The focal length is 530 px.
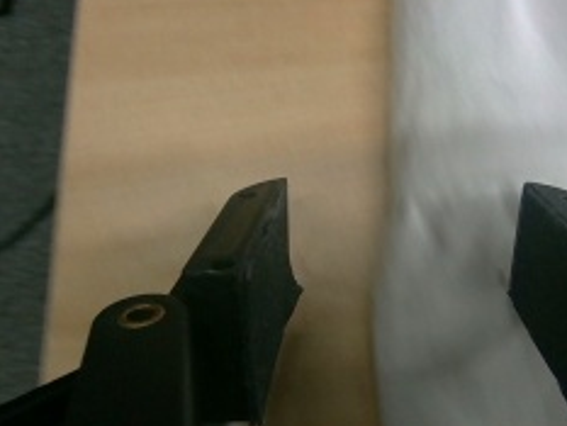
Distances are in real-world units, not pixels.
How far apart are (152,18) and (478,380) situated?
0.427 ft

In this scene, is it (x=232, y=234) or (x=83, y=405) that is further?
(x=232, y=234)

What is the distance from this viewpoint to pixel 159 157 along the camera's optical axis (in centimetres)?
14.0

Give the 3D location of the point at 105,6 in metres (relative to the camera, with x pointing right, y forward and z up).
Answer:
(-0.051, 0.160, 0.060)

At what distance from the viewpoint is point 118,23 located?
15.8 centimetres

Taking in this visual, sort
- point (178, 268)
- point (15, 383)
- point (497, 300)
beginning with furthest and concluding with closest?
1. point (15, 383)
2. point (178, 268)
3. point (497, 300)

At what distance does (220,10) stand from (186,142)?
4.4 cm

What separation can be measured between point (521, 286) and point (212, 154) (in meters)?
0.082

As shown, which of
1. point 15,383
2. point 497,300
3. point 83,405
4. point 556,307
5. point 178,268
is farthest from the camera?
point 15,383

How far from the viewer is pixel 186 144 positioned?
141 millimetres

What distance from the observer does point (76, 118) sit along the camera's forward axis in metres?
0.146

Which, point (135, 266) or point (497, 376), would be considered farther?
point (135, 266)

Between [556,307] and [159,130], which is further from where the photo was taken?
[159,130]

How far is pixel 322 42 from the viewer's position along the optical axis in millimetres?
150

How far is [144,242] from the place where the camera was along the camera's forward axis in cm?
13.2

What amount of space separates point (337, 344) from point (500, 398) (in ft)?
0.124

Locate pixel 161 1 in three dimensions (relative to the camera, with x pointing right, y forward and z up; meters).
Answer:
(-0.035, 0.160, 0.062)

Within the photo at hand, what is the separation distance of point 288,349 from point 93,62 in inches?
3.75

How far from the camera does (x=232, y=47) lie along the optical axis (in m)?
0.152

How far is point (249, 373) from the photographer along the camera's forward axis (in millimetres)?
76

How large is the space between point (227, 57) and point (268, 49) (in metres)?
0.012

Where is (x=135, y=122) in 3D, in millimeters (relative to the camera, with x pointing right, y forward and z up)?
(-38, 145, 24)

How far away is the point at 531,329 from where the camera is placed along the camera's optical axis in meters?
0.091
